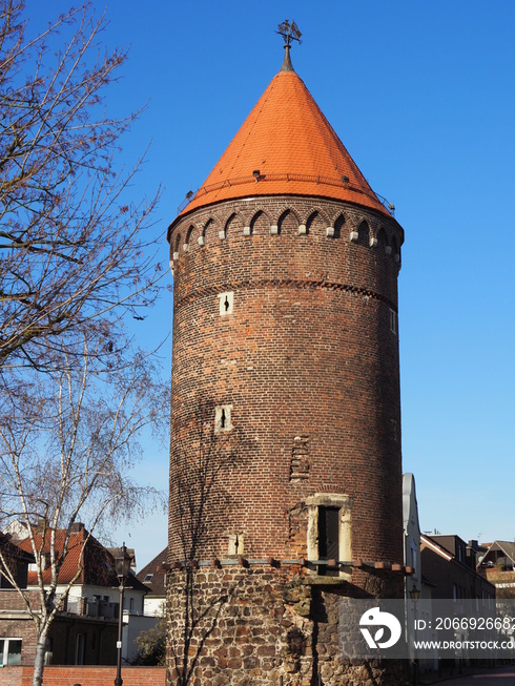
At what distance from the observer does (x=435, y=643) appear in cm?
4795

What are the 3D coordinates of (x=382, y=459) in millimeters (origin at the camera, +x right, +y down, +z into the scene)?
(3429, 3212, 25774)

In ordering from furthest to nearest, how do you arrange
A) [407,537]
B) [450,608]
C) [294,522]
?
1. [450,608]
2. [407,537]
3. [294,522]

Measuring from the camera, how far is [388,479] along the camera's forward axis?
25.9 meters

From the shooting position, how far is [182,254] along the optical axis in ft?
91.8

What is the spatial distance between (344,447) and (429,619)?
29.3m

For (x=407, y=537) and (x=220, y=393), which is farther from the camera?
(x=407, y=537)

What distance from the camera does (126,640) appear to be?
150ft

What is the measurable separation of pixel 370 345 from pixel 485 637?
46.7m

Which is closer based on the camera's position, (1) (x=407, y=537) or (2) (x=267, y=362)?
(2) (x=267, y=362)

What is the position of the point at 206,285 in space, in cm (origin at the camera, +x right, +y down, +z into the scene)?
(-144, -164, 2661)

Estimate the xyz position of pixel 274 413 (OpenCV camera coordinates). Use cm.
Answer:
(46, 186, 2476)

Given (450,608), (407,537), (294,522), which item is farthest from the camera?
(450,608)

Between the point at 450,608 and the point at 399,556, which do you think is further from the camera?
the point at 450,608

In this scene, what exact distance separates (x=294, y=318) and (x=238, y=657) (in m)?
8.85

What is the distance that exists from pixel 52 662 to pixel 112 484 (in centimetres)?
1285

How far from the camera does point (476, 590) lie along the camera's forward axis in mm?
64917

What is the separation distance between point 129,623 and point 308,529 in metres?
25.2

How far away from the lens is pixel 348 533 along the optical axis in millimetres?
24344

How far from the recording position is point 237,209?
86.9 feet

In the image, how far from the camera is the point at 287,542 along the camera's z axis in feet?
78.4

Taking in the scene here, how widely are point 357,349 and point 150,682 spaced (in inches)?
434

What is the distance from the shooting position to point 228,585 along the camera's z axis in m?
23.8
